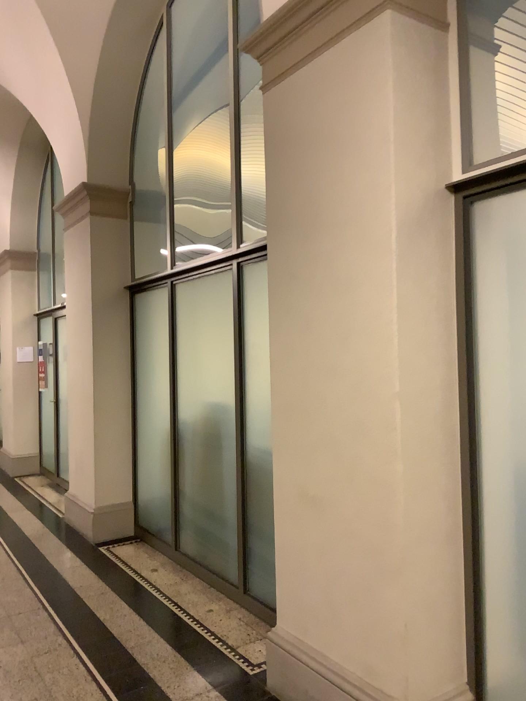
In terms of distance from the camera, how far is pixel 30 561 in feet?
14.4

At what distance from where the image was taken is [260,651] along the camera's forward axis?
2961mm

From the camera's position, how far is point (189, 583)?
12.9 feet

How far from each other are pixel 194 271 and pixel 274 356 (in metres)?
1.66

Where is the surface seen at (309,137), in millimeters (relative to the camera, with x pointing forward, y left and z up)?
(2486, -203, 878)

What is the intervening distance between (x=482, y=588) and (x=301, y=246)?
5.03ft

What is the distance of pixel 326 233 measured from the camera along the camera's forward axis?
7.84 feet

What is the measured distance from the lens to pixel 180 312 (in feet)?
14.4

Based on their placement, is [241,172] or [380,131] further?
[241,172]

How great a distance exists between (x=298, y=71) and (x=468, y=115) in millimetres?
761

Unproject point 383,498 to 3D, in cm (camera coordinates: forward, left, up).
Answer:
(216, -45, -58)

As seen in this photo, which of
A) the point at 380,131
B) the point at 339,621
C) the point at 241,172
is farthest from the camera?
the point at 241,172

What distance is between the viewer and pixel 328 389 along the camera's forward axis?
7.84 ft

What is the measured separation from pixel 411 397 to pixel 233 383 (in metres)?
1.69

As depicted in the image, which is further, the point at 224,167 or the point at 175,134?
the point at 175,134

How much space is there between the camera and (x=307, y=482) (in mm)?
2514

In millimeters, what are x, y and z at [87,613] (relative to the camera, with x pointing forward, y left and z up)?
(3523, 1052, -1634)

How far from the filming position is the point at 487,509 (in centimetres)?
223

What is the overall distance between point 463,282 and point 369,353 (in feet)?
1.53

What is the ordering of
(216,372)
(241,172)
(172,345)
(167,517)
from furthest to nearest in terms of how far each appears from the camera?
(167,517) > (172,345) > (216,372) > (241,172)

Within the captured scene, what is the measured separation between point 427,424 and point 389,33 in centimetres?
145

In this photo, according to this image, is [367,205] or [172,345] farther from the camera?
[172,345]

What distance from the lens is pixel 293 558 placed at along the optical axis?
102 inches
